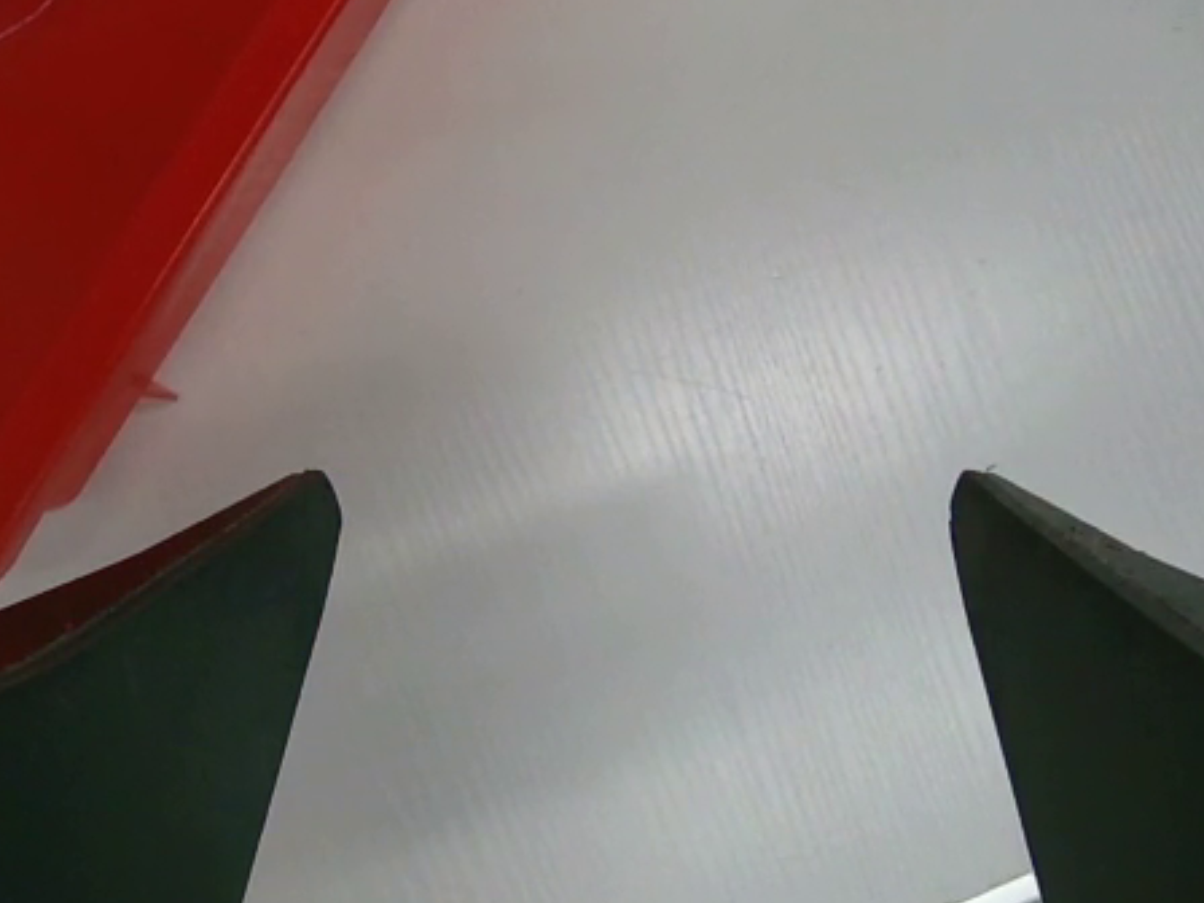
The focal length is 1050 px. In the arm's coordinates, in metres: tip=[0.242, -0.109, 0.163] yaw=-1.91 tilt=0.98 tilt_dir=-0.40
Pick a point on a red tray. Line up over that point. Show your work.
Red tray: pixel (111, 146)
Going straight down, the gripper lands at: (561, 497)
Error right in the image: about -0.124 m
Error up in the image: about 0.096 m
Image right, in the arm's axes = (cos(yaw), sin(yaw)) = (cos(-1.91), sin(-1.91)) = (-0.333, -0.943)
Image up, in the arm's axes = (-sin(yaw), cos(yaw)) = (0.943, -0.333)
Move = error right * image right + error up * image up = -0.124 * (-0.333, -0.943) + 0.096 * (0.943, -0.333) = (0.132, 0.085) m
New position = tip + move = (0.242, -0.109) + (0.132, 0.085) = (0.374, -0.024) m
Length of the move = sqrt(0.132^2 + 0.085^2) = 0.157 m
Already lined up (within 0.02 m)? 0.157 >= 0.02, so no
